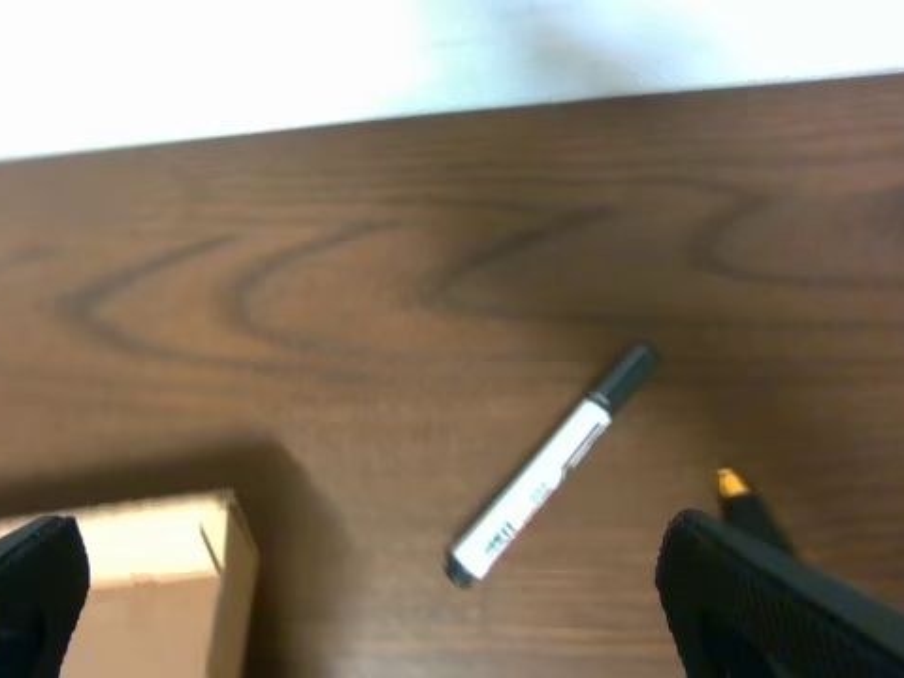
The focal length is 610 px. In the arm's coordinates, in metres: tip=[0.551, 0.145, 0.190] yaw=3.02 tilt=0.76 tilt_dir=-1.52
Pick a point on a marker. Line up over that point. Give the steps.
Marker: at (494, 530)
Going straight down, the gripper lands at: (433, 544)
Offset right in the picture ≈ 0.027 m
Offset up in the picture ≈ 0.006 m
Picture right, in the arm's axes = (cos(yaw), sin(yaw)) = (cos(3.02), sin(3.02)) = (-0.993, 0.121)
Picture up, in the arm's axes = (-sin(yaw), cos(yaw)) = (-0.121, -0.993)
Move = offset right × picture right + offset up × picture up = 0.027 × (-0.993, 0.121) + 0.006 × (-0.121, -0.993) = (-0.028, -0.003) m
Target = tip + move = (0.551, 0.145) + (-0.028, -0.003) = (0.523, 0.142) m
Length of the move = √((-0.028)² + (-0.003)²) = 0.028 m
Lined up before moving (within 0.02 m)? 0.028 ≥ 0.02, so no
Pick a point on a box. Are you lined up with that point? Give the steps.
Box: at (164, 622)
Going straight down, the gripper lands at: (433, 544)
Offset right in the picture ≈ -0.114 m
Offset up in the picture ≈ -0.033 m
Picture right, in the arm's axes = (cos(yaw), sin(yaw)) = (cos(3.02), sin(3.02)) = (-0.993, 0.121)
Picture up, in the arm's axes = (-sin(yaw), cos(yaw)) = (-0.121, -0.993)
Move = offset right × picture right + offset up × picture up = -0.114 × (-0.993, 0.121) + (-0.033) × (-0.121, -0.993) = (0.117, 0.019) m
Target = tip + move = (0.551, 0.145) + (0.117, 0.019) = (0.668, 0.164) m
Length of the move = √(0.117² + 0.019²) = 0.119 m
Lined up (within 0.02 m)? 0.119 ≥ 0.02, so no
